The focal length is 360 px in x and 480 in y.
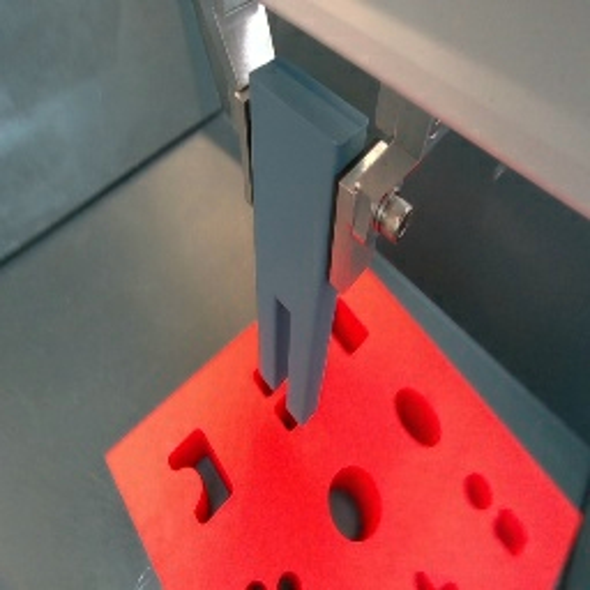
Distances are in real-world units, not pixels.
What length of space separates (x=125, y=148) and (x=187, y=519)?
1.042 ft

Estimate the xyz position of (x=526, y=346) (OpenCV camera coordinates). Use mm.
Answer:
(218, 36, 326)

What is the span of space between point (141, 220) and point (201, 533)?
0.26 metres

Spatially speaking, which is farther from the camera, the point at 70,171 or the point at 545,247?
the point at 70,171

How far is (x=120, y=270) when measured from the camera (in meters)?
0.35

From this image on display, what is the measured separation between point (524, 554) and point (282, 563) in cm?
15.7

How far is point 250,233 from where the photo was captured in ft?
1.28

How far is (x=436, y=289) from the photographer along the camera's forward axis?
0.36 m

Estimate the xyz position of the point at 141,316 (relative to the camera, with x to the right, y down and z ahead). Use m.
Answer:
(-0.137, 0.015, 0.336)

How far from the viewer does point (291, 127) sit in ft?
0.38

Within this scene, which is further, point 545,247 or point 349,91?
point 349,91

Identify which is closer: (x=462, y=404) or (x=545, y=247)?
(x=462, y=404)

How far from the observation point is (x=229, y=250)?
0.38m

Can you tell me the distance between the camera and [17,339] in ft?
1.03

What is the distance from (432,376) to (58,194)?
1.254 ft

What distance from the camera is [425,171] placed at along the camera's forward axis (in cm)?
33.7

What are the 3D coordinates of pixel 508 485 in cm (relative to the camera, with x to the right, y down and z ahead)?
(15.4, 10.0, 24.9)

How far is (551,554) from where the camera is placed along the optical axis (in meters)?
0.23

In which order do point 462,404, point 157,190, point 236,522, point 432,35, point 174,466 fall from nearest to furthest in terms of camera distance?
1. point 432,35
2. point 236,522
3. point 174,466
4. point 462,404
5. point 157,190

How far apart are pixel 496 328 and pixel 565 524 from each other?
0.442 feet

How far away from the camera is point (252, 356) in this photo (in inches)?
10.77

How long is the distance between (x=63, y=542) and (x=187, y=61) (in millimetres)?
401

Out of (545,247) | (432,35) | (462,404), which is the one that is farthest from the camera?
(545,247)
